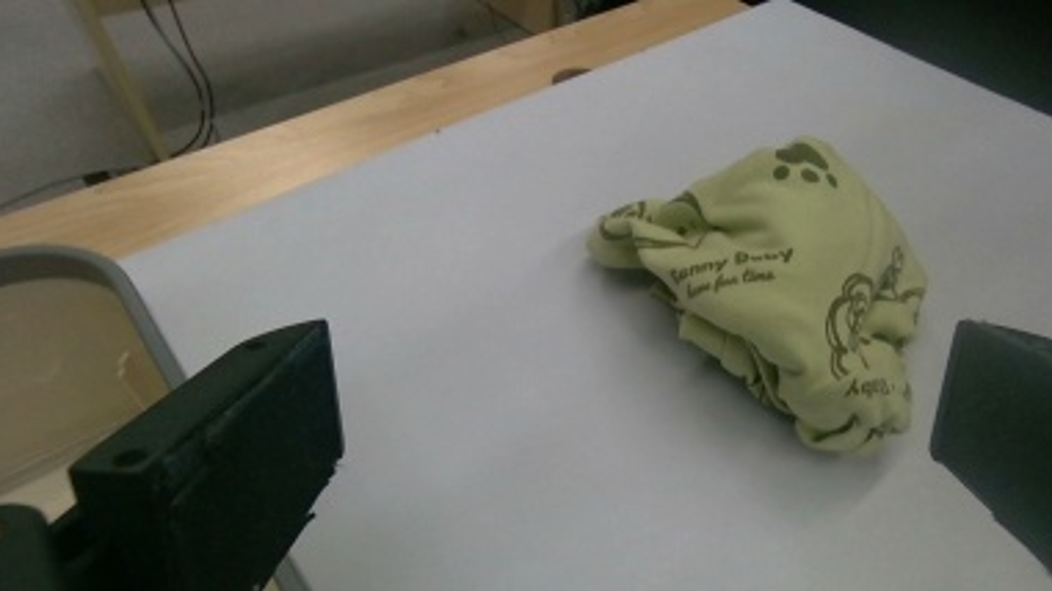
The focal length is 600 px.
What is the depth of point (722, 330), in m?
0.251
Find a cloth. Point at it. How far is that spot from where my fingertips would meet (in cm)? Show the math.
Where the fingertips would meet: at (625, 342), depth ≈ 11.2 cm
Cloth: at (780, 291), depth ≈ 22.1 cm
Forward = object depth − fingertip depth = 22.1 − 11.2 = 10.9 cm
Right of the fingertips ≈ 6.7 cm
Down from the fingertips ≈ -1.7 cm
Straight-line distance = √(forward² + right² + down²) = √(10.9² + 6.7² + (-1.7)²) = 12.9 cm
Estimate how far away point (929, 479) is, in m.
0.263
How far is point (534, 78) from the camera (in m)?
0.491
